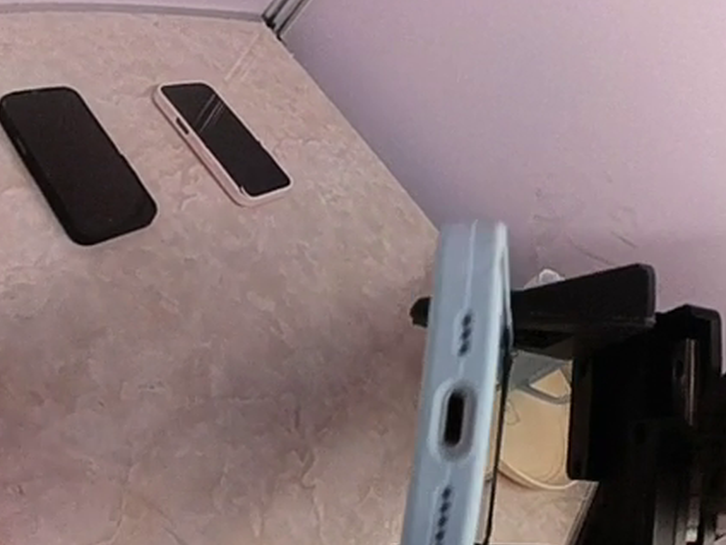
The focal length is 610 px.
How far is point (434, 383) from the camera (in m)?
0.095
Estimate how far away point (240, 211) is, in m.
0.480
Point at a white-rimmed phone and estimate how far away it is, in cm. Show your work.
Position in the image: (447, 511)
Edge pixels: (418, 421), (493, 431)
Span in the image = √((493 - 418)² + (431 - 421)²) = 76 px
Physical span ≈ 1.2 cm
Distance = focal length · physical span / span in the image = 610 · 1.2 / 76 = 9.6 cm
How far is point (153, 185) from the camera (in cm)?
42.2
